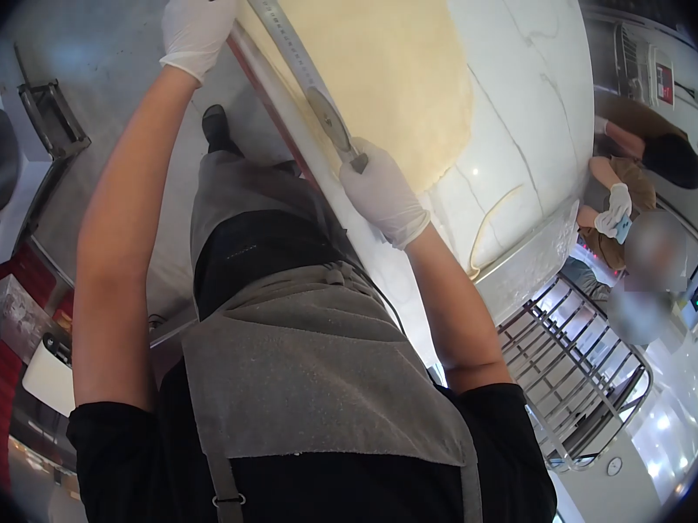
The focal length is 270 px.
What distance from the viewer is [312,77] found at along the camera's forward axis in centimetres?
28.1

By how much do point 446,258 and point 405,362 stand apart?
0.125 metres

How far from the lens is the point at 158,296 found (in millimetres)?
1238

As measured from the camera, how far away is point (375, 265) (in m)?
0.530

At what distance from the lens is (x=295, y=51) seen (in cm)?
25.1

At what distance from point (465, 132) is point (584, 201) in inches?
32.56

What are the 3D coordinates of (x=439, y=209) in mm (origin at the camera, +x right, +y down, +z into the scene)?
(179, -102, 497)

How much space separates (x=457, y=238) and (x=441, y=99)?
1.026ft

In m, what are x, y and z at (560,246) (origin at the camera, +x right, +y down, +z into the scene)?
(0.833, -0.054, 0.807)

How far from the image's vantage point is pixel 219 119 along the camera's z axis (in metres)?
0.959

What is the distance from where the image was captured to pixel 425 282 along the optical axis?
0.314m

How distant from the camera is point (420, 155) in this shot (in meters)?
0.401

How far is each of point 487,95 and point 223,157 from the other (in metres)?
0.610

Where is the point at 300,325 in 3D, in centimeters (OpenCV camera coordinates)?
(-4.9, 6.4, 26.1)

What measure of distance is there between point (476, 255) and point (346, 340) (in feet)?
1.665

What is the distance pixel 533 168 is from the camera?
0.533m

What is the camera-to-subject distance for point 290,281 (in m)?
0.319
